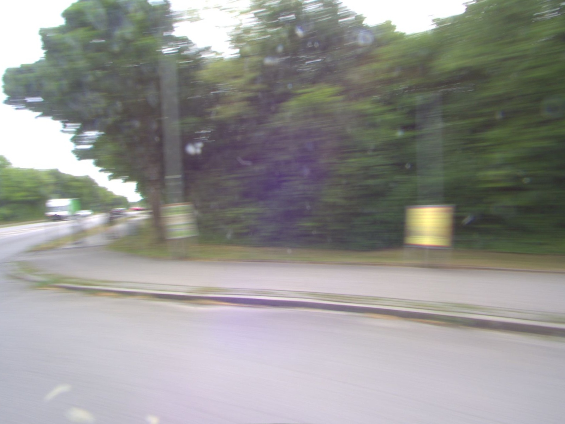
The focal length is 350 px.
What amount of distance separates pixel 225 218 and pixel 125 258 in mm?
3368

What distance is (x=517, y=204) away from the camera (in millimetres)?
7698

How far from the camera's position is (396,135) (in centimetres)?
882

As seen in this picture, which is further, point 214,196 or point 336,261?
point 214,196

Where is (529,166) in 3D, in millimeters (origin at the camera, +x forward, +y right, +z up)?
(7465, 5268, 923)

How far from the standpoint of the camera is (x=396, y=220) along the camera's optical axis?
28.7ft

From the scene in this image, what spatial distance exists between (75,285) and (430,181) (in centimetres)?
835

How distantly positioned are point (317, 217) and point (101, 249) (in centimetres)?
899

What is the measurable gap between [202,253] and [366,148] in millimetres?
5628

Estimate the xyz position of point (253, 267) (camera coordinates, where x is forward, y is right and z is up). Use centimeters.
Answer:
(798, -68, -124)

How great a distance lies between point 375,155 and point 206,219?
7.23m

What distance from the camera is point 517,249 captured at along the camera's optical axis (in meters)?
7.77

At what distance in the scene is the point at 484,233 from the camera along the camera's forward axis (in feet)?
27.3

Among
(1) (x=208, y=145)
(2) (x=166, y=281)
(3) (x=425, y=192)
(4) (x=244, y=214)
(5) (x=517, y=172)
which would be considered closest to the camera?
(2) (x=166, y=281)

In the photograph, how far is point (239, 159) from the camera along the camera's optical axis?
44.6ft

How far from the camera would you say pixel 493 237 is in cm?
824

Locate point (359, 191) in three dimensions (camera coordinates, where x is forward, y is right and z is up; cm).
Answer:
(903, 200, 51)

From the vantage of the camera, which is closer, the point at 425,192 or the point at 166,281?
the point at 166,281

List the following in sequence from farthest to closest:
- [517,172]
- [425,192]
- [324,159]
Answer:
[324,159]
[425,192]
[517,172]

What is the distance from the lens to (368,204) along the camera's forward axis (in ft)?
28.9

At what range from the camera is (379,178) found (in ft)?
29.6

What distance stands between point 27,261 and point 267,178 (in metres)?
8.03

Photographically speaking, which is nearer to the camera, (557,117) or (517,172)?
(557,117)
